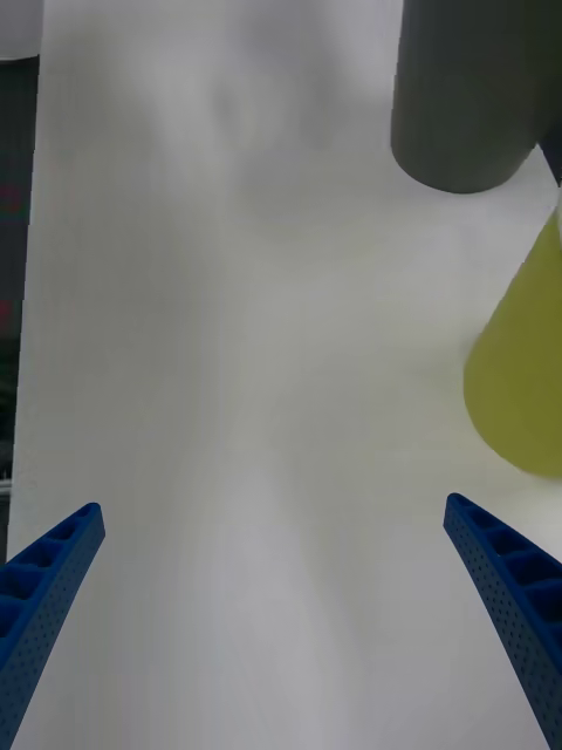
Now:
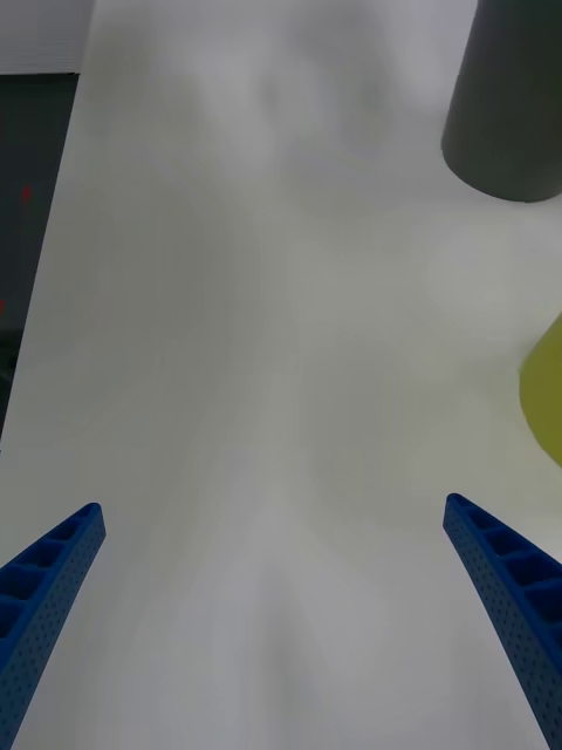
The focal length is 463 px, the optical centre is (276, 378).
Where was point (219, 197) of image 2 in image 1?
[178, 223]
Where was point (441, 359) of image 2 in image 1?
[391, 361]
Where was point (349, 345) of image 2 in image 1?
[306, 356]
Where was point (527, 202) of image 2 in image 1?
[472, 192]
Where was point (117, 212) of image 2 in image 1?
[86, 251]
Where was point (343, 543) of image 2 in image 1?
[307, 536]
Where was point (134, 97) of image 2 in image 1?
[89, 127]
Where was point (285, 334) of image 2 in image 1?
[247, 353]
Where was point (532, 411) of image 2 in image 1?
[471, 404]
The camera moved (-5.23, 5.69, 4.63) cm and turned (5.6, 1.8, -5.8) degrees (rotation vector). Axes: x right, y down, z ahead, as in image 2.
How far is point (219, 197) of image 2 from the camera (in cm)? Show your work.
Match in image 1: (178, 223)
Lens distortion: small
Corrected for the turn = (178, 223) rotated by (-5.6, -1.8, 5.8) degrees = (179, 261)
Disparity in y = 261 − 197 = 64 px
Pixels from centre = 261 − 378 = -117 px
Depth = (focal length × move down − pixels from centre × move ahead) ÷ disparity = (463 × 5.69 − (-117) × 4.63) ÷ 64 = (2634.47 − (-541.71)) ÷ 64 = 3176.18 ÷ 64 = 49.6 cm
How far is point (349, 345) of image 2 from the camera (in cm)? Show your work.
Match in image 1: (306, 356)
Lens distortion: small
Corrected for the turn = (306, 356) rotated by (-5.6, -1.8, 5.8) degrees = (291, 404)
Disparity in y = 404 − 345 = 59 px
Pixels from centre = 404 − 378 = 26 px
Depth = (focal length × move down − pixels from centre × move ahead) ÷ disparity = (463 × 5.69 − 26 × 4.63) ÷ 59 = (2634.47 − 120.38) ÷ 59 = 2514.09 ÷ 59 = 42.6 cm
